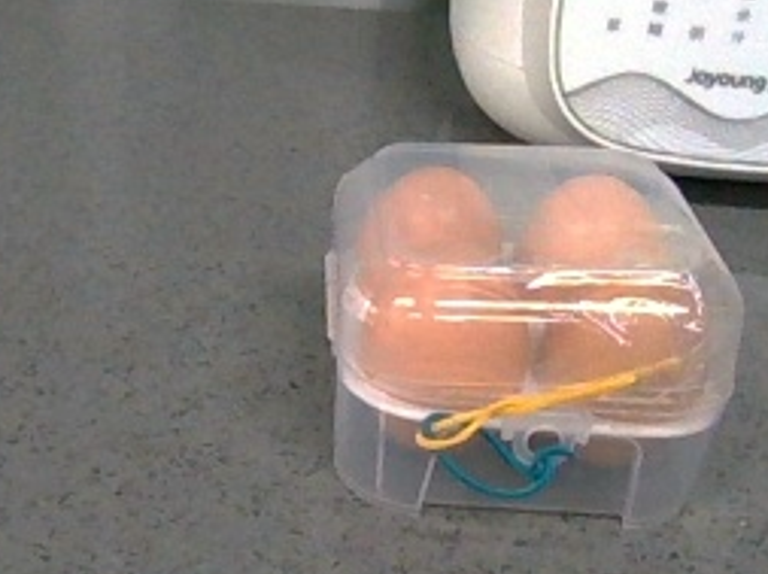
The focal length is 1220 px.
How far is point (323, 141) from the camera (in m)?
0.534
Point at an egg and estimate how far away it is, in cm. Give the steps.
Location: (432, 217)
Opposite edges: (368, 217), (499, 217)
Apparent size = 499 - 368 = 131 px
Physical size ≈ 3.5 cm
Distance = focal length * physical size / apparent size = 1220 * 3.5 / 131 = 32.6 cm
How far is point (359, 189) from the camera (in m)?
0.345
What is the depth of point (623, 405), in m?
0.291
